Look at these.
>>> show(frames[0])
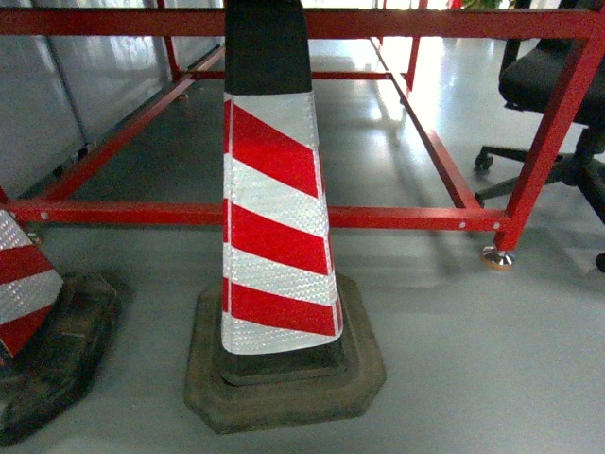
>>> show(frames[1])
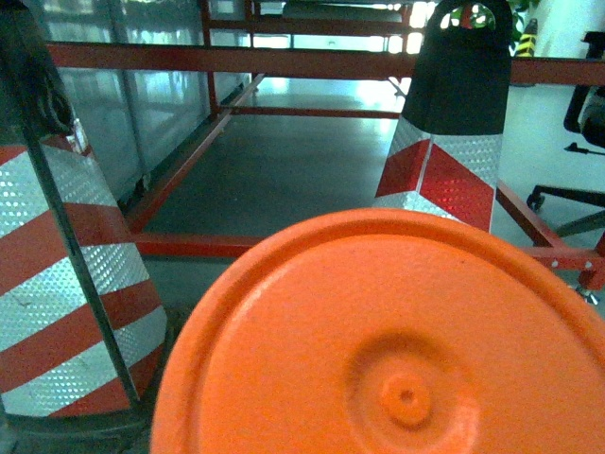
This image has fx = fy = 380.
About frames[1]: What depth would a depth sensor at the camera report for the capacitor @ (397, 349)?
Approximately 8.1 centimetres.
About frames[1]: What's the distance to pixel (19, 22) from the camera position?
Approximately 41.6 centimetres.
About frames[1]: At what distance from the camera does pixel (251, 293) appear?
Approximately 8.4 centimetres.
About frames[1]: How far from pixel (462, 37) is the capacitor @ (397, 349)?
Approximately 45.7 centimetres.
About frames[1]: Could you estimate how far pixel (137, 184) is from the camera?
Approximately 133.3 centimetres.
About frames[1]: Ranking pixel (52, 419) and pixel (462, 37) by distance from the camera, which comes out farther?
Pixel (52, 419).
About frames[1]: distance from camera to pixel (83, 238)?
Approximately 48.7 centimetres.
